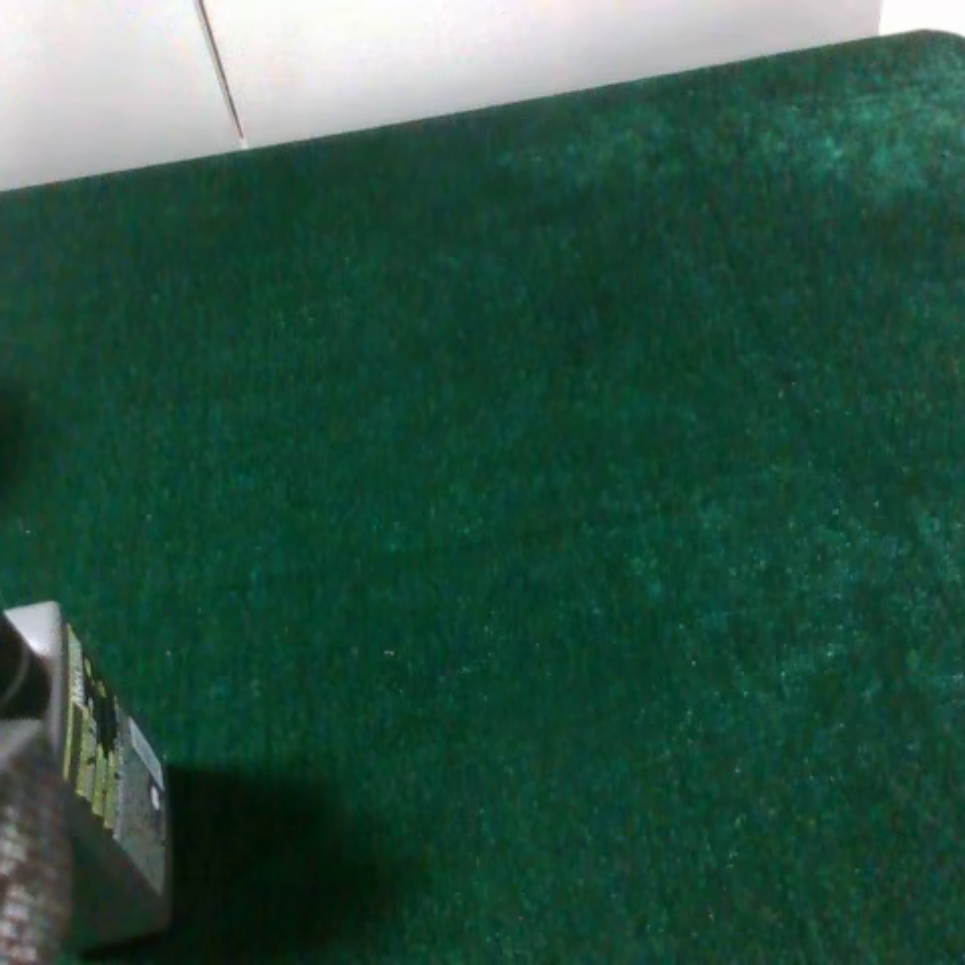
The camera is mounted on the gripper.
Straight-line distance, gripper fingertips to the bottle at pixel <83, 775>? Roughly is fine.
24 cm
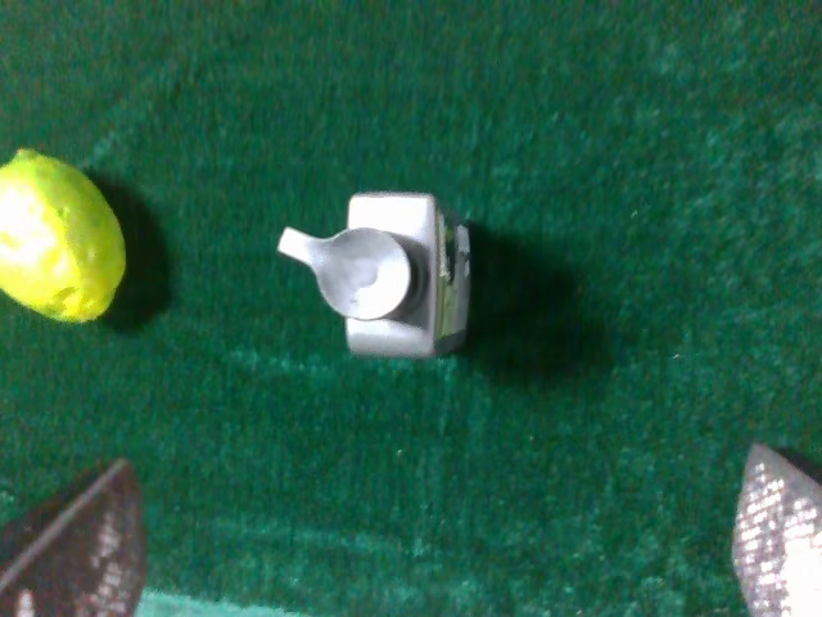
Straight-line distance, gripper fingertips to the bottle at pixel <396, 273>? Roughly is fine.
14 cm
